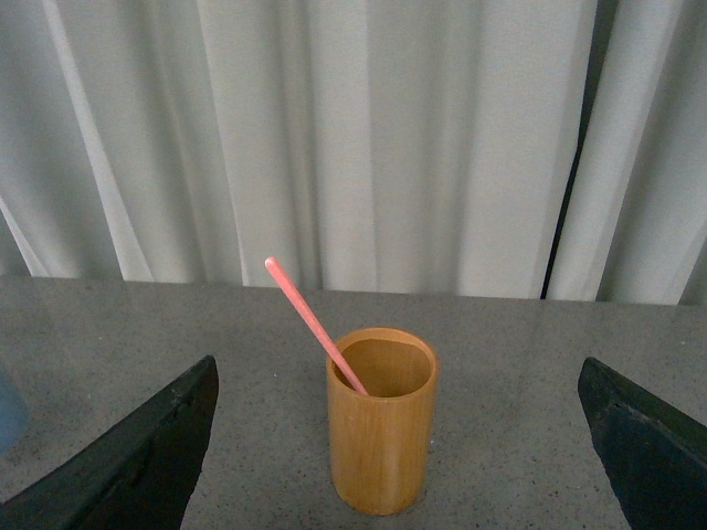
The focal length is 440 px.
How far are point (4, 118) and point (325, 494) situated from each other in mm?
616

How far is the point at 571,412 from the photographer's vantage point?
44.4 cm

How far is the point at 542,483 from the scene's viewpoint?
375mm

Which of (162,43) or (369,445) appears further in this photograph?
(162,43)

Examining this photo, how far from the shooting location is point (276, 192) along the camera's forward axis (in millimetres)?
587

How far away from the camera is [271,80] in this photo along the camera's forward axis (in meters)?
0.512

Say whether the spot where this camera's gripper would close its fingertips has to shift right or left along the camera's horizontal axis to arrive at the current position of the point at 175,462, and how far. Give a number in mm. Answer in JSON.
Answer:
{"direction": "left", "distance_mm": 41}

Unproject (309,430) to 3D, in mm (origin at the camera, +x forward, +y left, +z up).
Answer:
(429, 44, -156)

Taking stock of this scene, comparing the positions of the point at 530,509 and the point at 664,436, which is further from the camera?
the point at 530,509

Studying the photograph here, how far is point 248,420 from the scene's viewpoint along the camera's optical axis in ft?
1.451

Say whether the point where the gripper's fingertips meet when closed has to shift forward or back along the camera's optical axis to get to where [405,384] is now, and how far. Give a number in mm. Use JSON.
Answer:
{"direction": "forward", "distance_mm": 263}

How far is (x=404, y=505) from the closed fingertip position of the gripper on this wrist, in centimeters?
30.7

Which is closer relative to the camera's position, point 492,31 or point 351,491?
point 351,491

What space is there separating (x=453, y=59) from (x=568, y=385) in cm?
39.2

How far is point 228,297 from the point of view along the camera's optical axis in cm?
64.5

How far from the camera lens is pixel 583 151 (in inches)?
21.02

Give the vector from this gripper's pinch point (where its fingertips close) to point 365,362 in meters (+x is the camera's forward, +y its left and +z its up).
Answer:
(0.261, -0.001, -0.053)

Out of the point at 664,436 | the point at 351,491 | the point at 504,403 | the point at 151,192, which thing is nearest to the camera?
the point at 664,436

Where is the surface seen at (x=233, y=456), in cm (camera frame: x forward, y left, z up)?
(40.5, 11.2, -17.2)

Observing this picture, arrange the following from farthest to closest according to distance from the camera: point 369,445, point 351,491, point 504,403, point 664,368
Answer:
1. point 664,368
2. point 504,403
3. point 351,491
4. point 369,445

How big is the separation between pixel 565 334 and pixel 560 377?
0.281 ft

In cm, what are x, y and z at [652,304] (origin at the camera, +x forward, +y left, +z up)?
(60.7, -41.5, -4.6)

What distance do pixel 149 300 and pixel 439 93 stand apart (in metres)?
0.490

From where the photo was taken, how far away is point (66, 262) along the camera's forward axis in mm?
700

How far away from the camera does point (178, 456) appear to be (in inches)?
3.19

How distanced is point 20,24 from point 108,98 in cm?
13.8

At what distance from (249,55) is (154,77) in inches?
5.59
